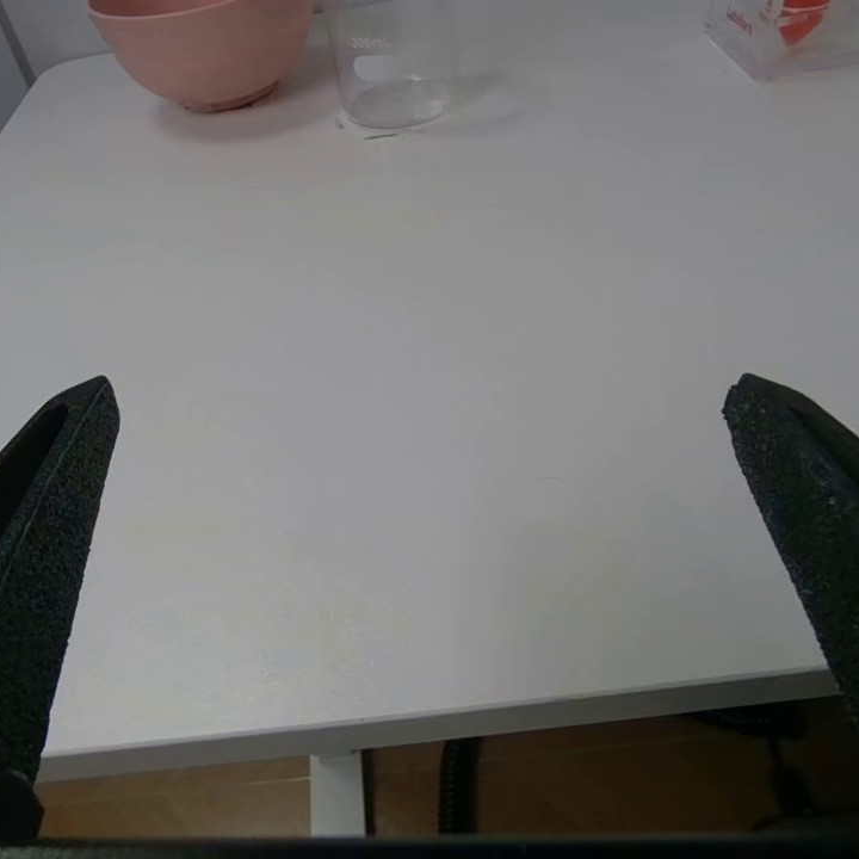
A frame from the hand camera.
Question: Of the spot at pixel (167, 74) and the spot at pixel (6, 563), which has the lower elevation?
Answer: It's the spot at pixel (167, 74).

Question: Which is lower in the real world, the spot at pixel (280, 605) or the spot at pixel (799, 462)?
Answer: The spot at pixel (280, 605) is lower.

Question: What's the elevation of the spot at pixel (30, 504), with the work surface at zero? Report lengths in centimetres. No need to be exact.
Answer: Its height is 14 cm.

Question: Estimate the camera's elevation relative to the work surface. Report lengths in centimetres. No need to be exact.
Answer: It's 21 cm up.

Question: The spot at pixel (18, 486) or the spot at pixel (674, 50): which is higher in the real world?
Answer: It's the spot at pixel (18, 486).

